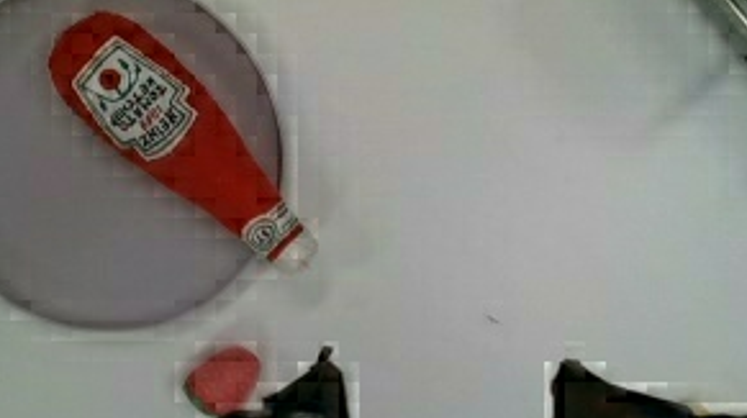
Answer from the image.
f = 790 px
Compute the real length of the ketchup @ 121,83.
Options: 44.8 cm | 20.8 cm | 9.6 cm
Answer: 20.8 cm
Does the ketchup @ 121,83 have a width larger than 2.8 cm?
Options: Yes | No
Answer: Yes
